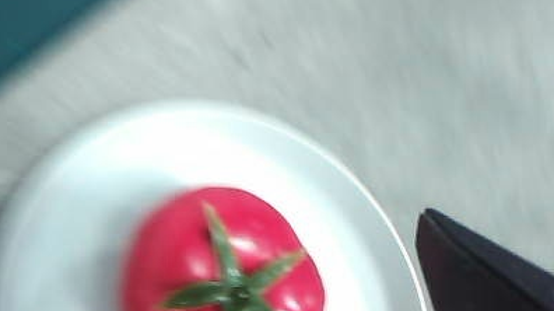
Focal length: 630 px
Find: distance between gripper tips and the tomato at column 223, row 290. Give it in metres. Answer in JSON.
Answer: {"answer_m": 0.109}
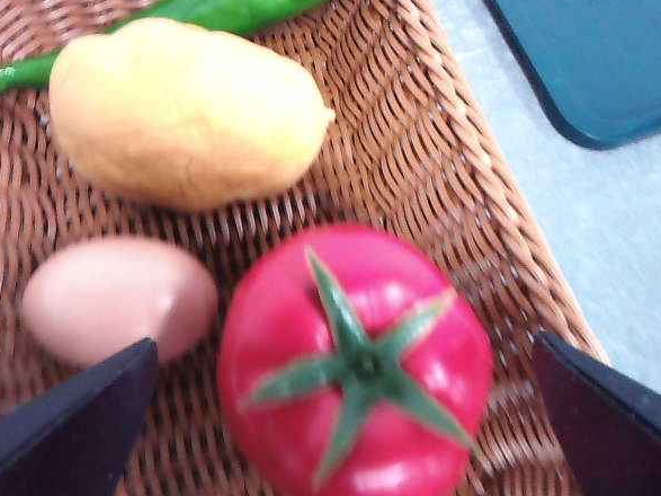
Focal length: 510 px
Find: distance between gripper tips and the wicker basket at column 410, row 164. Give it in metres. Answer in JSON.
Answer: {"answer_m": 0.096}
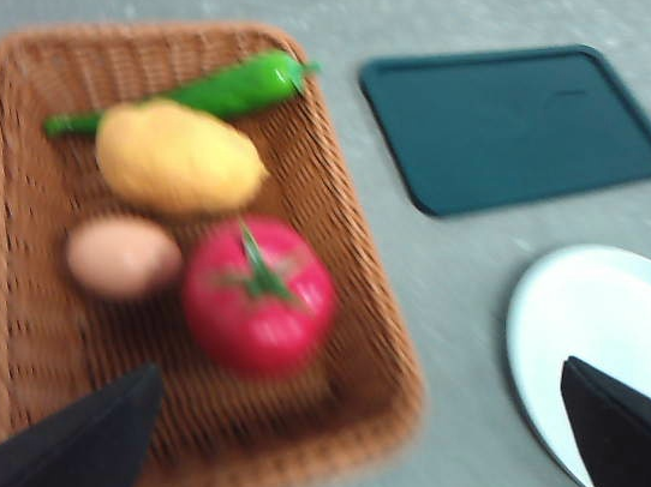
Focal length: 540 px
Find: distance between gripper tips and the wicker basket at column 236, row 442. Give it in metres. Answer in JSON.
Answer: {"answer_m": 0.203}
